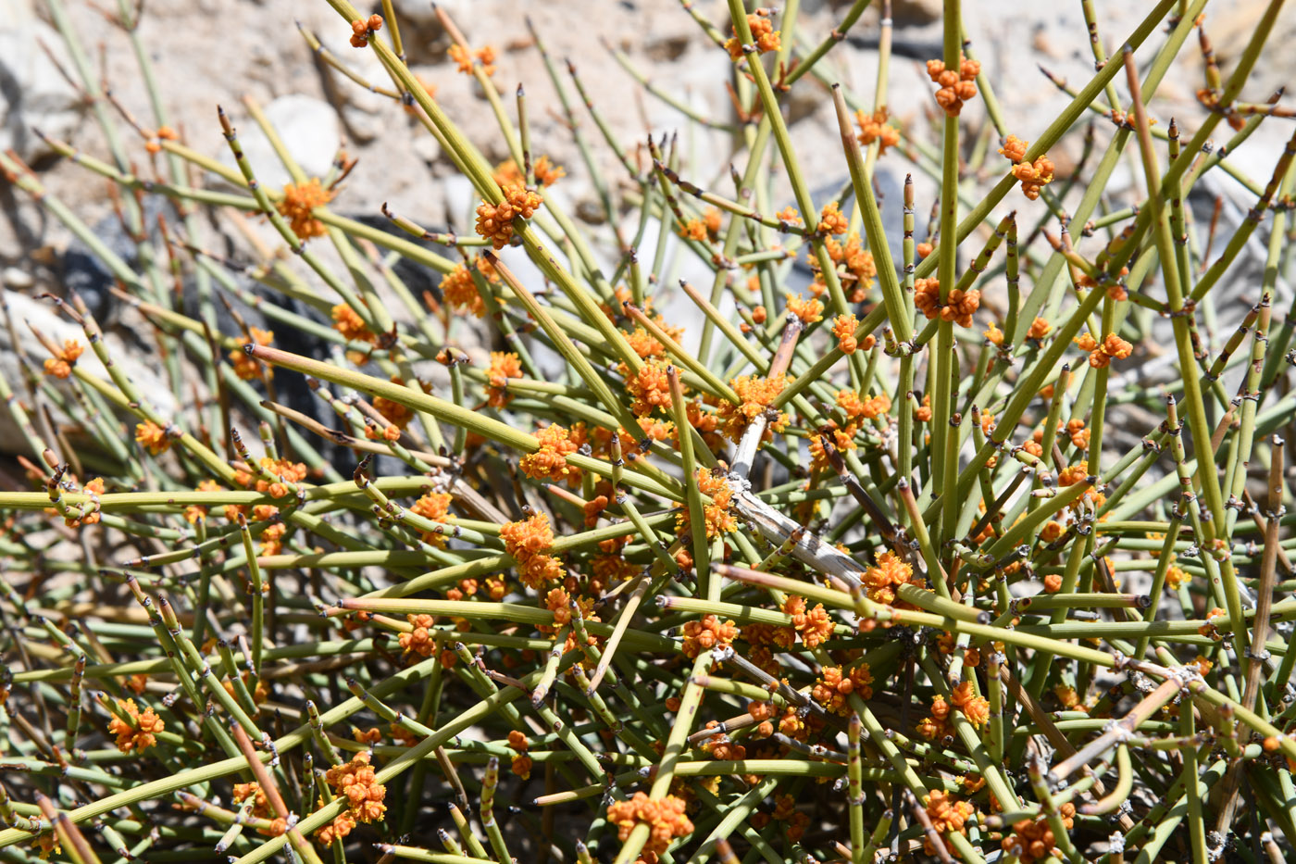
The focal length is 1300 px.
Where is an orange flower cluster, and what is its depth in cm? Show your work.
Location: (654, 818)
Opposite edges: (608, 812), (692, 827)
Apparent size = √((692 - 608)² + (827 - 812)²) = 85 px
True size ≈ 1.2 cm
Depth = focal length · true size / apparent size = 1300 · 1.2 / 85 = 18.4 cm
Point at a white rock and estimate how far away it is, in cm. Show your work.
Location: (297, 138)
Opposite edges: (223, 162), (337, 122)
Apparent size = √((337 - 223)² + (162 - 122)²) = 121 px
True size ≈ 3.5 cm
Depth = focal length · true size / apparent size = 1300 · 3.5 / 121 = 37.6 cm
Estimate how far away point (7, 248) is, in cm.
35.3
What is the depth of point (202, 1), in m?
0.382
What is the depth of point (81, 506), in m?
0.207
